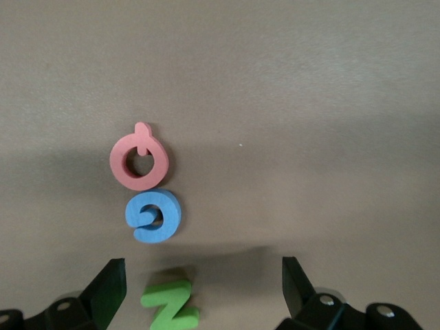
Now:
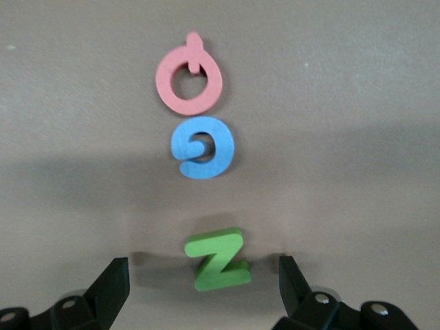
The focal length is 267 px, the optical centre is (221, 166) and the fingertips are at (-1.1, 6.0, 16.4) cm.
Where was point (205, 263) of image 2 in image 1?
[158, 312]
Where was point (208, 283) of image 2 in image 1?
[161, 328]
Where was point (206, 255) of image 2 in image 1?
[159, 305]
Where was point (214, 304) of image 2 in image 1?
out of view
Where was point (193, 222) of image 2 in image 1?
[148, 276]
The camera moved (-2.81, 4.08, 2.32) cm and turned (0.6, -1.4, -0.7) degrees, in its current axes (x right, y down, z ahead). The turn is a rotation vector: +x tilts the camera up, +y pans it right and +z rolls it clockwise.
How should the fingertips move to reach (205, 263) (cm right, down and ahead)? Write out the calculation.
In image 1: (158, 312)
Lens distortion: small
With the camera's turn undone = (158, 312) rotated by (-0.6, 1.4, 0.7) degrees = (163, 314)
Disparity in y = 314 − 263 = 51 px
Pixels from centre = 314 − 166 = 148 px
Depth = (focal length × move down − pixels from centre × move ahead) / disparity = (267 × 4.08 − 148 × 2.32) / 51 = (1089.36 − 343.36) / 51 = 746 / 51 = 14.6 cm
Right of the camera = (x − centre x) × depth / focal length = (205 − 221) × 14.6 / 267 = -0.9 cm
Down from the camera = (y − centre y) × depth / focal length = (263 − 166) × 14.6 / 267 = 5.3 cm
Offset = (right, down, depth) − fingertips = (-0.9, 5.3, 14.6) − (-1.1, 6.0, 16.4) = (0.2, -0.7, -1.8) cm
Would closing now pinch that exact spot? yes
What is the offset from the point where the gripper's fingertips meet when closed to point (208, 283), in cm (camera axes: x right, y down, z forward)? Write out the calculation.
In image 1: (161, 328)
Lens distortion: small
With the camera's turn undone = (161, 328) rotated by (-0.6, 1.4, 0.7) degrees = (165, 330)
Disparity in y = 330 − 283 = 47 px
Pixels from centre = 330 − 166 = 164 px
Depth = (focal length × move down − pixels from centre × move ahead) / disparity = (267 × 4.08 − 164 × 2.32) / 47 = (1089.36 − 380.48) / 47 = 708.88 / 47 = 15.1 cm
Right of the camera = (x − centre x) × depth / focal length = (208 − 221) × 15.1 / 267 = -0.7 cm
Down from the camera = (y − centre y) × depth / focal length = (283 − 166) × 15.1 / 267 = 6.6 cm
Offset = (right, down, depth) − fingertips = (-0.7, 6.6, 15.1) − (-1.1, 6.0, 16.4) = (0.4, 0.6, -1.3) cm
Would closing now pinch that exact spot? yes
